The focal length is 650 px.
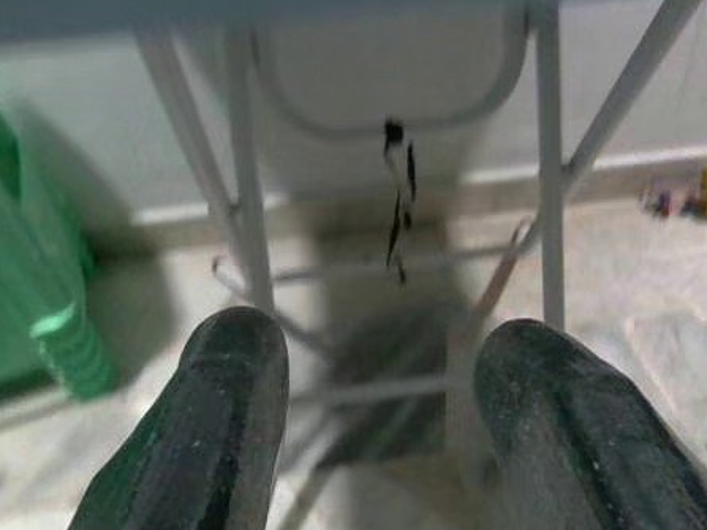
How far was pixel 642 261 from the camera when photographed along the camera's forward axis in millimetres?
1076

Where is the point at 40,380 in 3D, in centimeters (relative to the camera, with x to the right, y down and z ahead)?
(-47.9, 17.7, 95.8)

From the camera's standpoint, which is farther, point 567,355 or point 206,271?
point 206,271

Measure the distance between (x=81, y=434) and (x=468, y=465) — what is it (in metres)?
0.54

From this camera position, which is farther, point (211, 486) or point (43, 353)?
point (43, 353)

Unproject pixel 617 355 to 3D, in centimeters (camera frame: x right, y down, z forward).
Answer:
(38.6, 13.3, 94.4)

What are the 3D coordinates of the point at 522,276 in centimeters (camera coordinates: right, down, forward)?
(27.4, 1.9, 105.2)

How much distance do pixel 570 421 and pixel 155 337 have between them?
995mm

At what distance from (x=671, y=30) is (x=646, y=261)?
571 millimetres

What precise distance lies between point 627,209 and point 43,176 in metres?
0.99

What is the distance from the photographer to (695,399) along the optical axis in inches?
34.86

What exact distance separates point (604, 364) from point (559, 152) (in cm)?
64.0

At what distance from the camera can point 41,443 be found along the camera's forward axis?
88.5 centimetres

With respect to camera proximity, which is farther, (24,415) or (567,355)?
(24,415)

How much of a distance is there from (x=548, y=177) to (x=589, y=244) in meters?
0.46

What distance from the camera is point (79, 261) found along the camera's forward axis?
3.547ft

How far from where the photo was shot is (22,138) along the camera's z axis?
3.244 feet

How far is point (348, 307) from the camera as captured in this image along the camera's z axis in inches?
40.33

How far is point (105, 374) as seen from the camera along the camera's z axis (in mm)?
941

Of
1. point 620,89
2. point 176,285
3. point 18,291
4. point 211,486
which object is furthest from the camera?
point 176,285

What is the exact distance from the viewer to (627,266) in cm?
106.9

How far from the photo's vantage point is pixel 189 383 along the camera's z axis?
0.07 m

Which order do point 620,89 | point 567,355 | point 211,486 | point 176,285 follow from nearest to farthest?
point 211,486 → point 567,355 → point 620,89 → point 176,285
